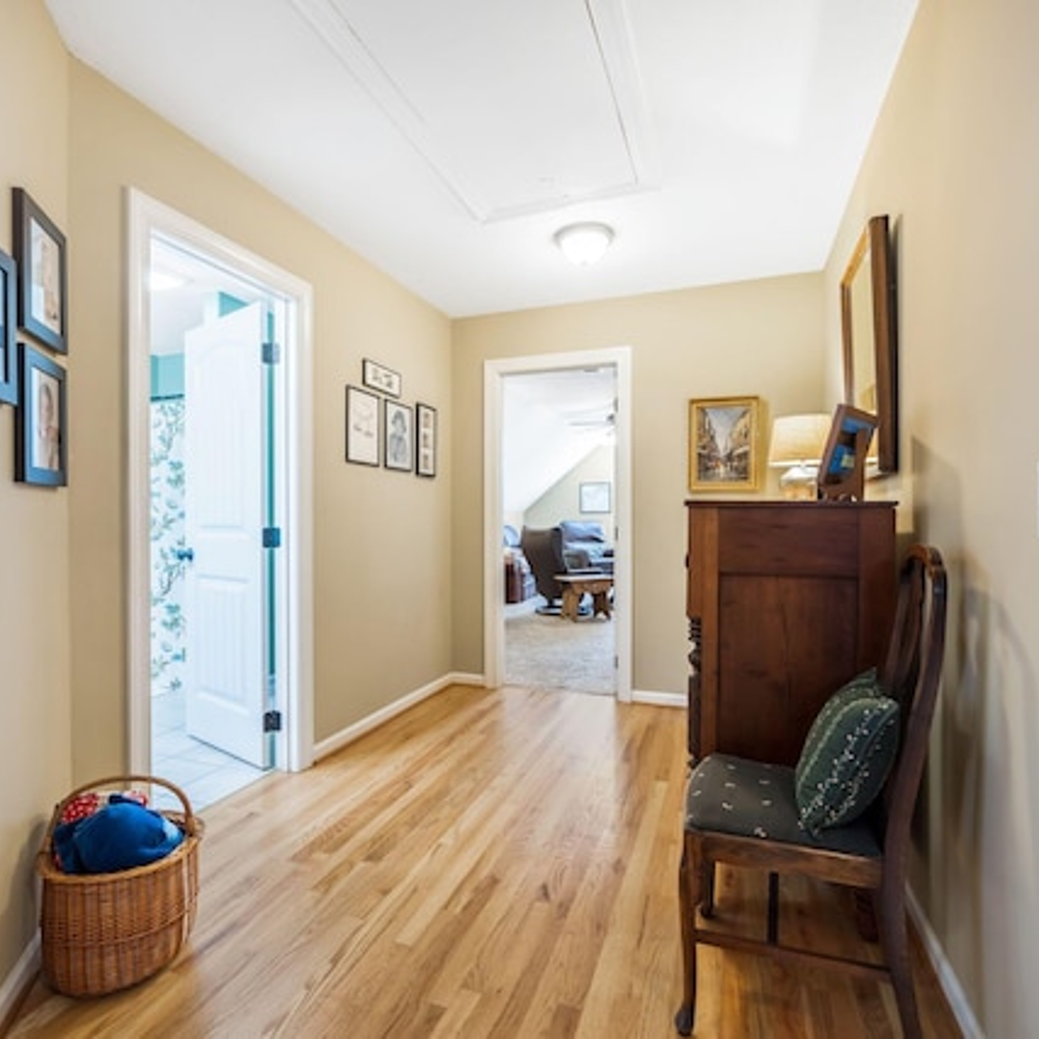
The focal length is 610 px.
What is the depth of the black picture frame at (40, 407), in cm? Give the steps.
Edge pixels: (41, 352), (40, 487)
True size: about 35.0 cm
Apparent size = sqrt((41 - 40)^2 + (487 - 352)^2) = 135 px
Depth = focal length * true size / apparent size = 610 * 35.0 / 135 = 158.1 cm
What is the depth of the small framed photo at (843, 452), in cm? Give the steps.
Edge pixels: (856, 407), (835, 501)
True size: about 28.8 cm
Apparent size = sqrt((856 - 835)^2 + (501 - 407)^2) = 96 px
Depth = focal length * true size / apparent size = 610 * 28.8 / 96 = 183.0 cm
